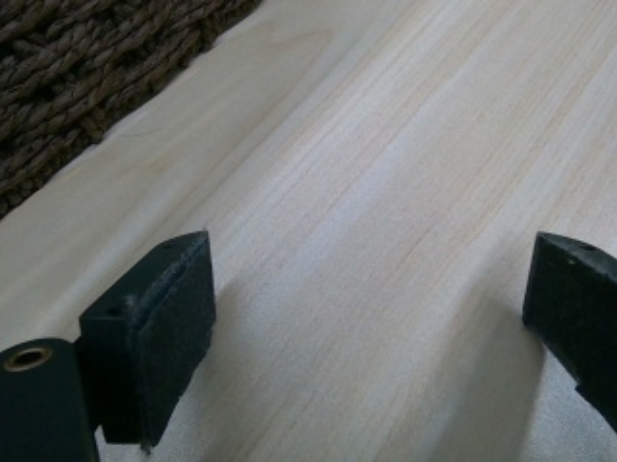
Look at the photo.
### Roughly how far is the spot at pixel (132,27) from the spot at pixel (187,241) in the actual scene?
Roughly 0.076 m

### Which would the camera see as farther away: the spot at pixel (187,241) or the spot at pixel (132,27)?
The spot at pixel (132,27)

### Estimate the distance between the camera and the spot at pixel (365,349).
Roughly 0.100 m

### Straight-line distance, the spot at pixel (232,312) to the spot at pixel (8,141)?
Roughly 0.072 m

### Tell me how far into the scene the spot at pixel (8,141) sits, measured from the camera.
Roughly 0.111 m

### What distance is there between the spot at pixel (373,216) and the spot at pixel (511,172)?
Roughly 0.045 m

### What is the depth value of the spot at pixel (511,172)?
Roughly 0.122 m

